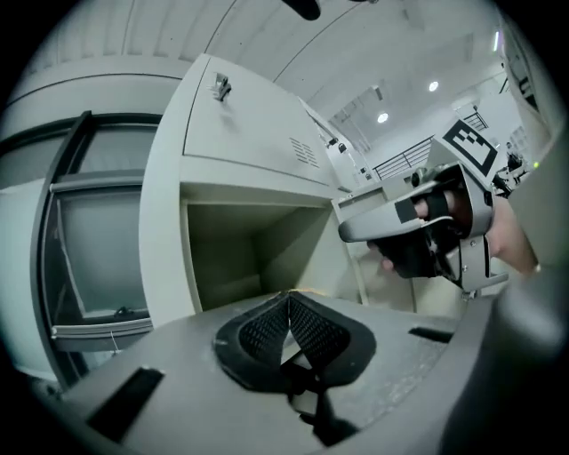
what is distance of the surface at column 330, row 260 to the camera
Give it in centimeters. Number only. 28.6
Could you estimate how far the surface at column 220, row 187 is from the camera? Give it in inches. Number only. 4.7
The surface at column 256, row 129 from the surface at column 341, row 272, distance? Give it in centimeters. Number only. 31.0
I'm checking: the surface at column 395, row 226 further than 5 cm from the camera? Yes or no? Yes.
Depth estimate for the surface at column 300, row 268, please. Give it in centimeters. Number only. 35.7
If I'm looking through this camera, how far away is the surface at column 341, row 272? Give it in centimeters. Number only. 26.5
